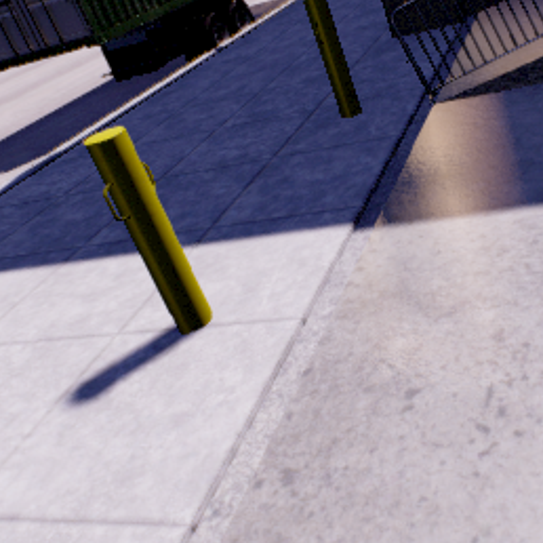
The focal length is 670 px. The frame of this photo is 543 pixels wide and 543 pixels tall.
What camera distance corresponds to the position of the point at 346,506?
8.45 feet

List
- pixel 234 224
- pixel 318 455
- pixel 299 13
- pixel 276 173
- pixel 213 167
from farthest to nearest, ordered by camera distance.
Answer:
pixel 299 13 > pixel 213 167 > pixel 276 173 > pixel 234 224 > pixel 318 455

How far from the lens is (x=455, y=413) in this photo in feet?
8.94

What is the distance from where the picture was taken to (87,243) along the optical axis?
5907 millimetres

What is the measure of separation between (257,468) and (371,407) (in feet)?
1.73

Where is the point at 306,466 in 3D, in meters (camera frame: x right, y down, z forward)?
(0.16, 0.77, 2.83)

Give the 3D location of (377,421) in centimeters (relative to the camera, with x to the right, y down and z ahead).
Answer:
(46, 62, 287)

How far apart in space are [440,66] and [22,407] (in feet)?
17.3

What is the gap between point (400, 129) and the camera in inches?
222

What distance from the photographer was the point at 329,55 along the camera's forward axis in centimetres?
611

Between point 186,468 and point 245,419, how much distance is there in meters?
0.31

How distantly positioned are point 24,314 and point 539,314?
3575 millimetres

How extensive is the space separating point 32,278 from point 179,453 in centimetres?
296

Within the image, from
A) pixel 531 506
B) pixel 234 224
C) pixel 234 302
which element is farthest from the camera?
pixel 234 224

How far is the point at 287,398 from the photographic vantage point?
3.23 meters

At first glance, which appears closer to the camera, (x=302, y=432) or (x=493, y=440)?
(x=493, y=440)

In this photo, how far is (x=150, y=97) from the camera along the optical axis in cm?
1070

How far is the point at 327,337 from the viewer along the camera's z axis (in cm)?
351

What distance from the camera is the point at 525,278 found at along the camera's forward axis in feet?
10.8

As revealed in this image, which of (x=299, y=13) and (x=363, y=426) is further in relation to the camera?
(x=299, y=13)

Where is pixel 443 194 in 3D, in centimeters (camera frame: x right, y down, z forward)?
(117, -52, 439)

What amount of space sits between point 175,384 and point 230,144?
3874 mm

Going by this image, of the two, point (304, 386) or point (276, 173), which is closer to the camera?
point (304, 386)
